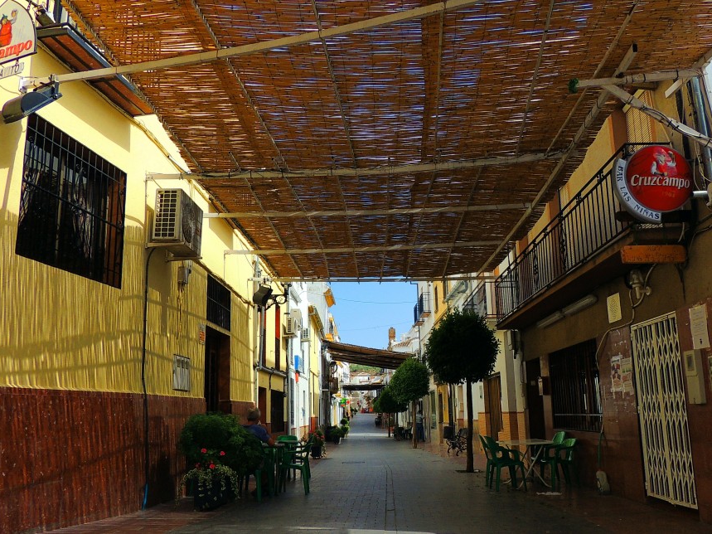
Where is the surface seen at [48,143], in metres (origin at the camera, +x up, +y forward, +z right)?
(1.28, 7.10, -3.20)

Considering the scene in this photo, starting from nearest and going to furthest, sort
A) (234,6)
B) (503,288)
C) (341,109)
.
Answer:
1. (234,6)
2. (341,109)
3. (503,288)

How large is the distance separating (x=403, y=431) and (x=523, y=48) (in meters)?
33.5

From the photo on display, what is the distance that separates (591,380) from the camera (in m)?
11.4

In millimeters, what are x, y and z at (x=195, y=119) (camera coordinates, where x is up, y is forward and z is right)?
(1765, 8115, -1926)

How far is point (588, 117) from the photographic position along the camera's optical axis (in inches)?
306

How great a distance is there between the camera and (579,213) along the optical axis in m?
11.3

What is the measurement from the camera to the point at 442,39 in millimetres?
6349

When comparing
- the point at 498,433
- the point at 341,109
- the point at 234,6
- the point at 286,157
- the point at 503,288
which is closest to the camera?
the point at 234,6

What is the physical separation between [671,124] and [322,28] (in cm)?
373

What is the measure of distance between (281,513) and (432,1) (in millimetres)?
6397

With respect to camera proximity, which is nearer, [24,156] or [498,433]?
[24,156]

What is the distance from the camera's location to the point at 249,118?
7.97 metres

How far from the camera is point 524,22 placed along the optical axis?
616 centimetres

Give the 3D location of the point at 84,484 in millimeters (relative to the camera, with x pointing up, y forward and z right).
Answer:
(-2348, 7342, -2920)

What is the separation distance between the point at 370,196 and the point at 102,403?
16.2 feet

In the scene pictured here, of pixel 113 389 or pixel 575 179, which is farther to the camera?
pixel 575 179

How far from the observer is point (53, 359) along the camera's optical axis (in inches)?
271

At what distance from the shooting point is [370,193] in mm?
10381

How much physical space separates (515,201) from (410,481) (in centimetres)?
581

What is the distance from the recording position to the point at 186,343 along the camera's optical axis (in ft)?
36.4

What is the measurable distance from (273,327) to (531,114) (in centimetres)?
1343

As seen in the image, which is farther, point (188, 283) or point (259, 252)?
point (259, 252)
